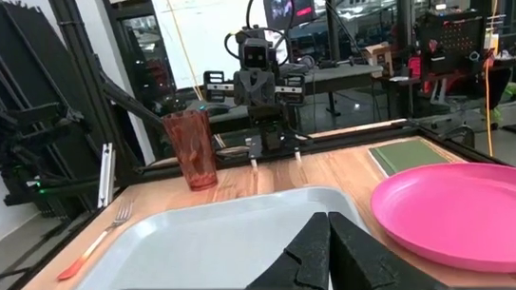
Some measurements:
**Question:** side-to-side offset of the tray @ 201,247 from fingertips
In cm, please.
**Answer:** 15.3 centimetres to the left

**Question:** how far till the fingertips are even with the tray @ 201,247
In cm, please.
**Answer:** 27.4 centimetres

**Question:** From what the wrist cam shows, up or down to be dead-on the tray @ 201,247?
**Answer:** down

